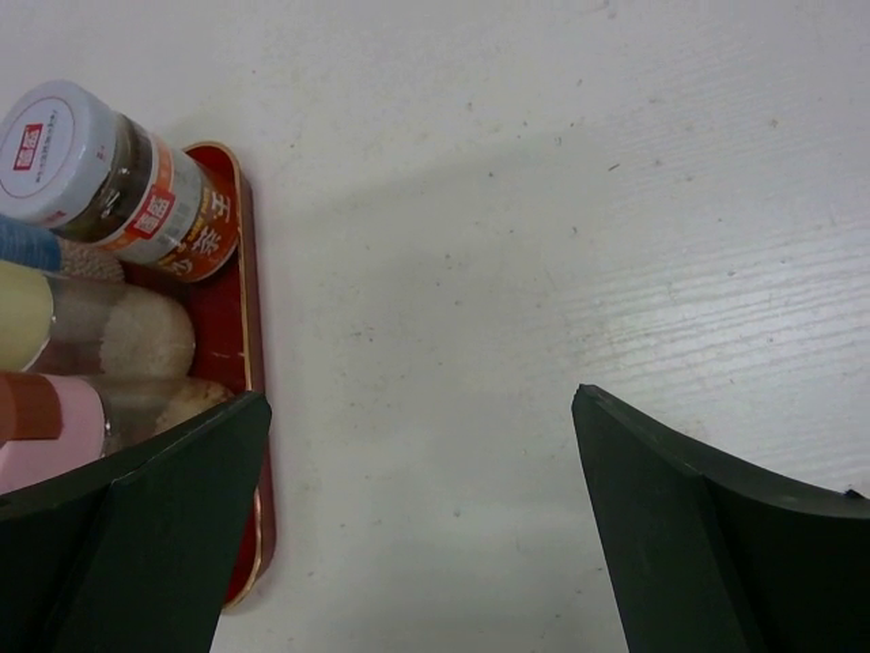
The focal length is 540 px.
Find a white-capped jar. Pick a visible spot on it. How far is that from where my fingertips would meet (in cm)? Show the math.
Where the fingertips would meet: pixel (419, 400), depth: about 14.9 cm
White-capped jar: pixel (86, 176), depth: about 20.8 cm
Ahead = object depth - fingertip depth = 20.8 - 14.9 = 5.9 cm
Right of the fingertips: about -13.3 cm
Down from the fingertips: about -8.0 cm
Total distance = sqrt(ahead^2 + right^2 + down^2) = sqrt(5.9^2 + (-13.3)^2 + (-8.0)^2) = 16.6 cm
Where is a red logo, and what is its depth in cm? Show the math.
Pixel: (31, 135)
Opposite edges: (22, 171), (34, 124)
Size in the image = sqrt((34 - 22)^2 + (171 - 124)^2) = 49 px
Real size: about 2.0 cm
Distance = focal length * real size / size in the image = 540 * 2.0 / 49 = 22.0 cm
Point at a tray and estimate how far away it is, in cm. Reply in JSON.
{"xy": [222, 302], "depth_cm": 29.0}
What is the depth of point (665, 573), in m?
0.090
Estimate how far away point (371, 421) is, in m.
0.246
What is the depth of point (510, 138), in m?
0.252
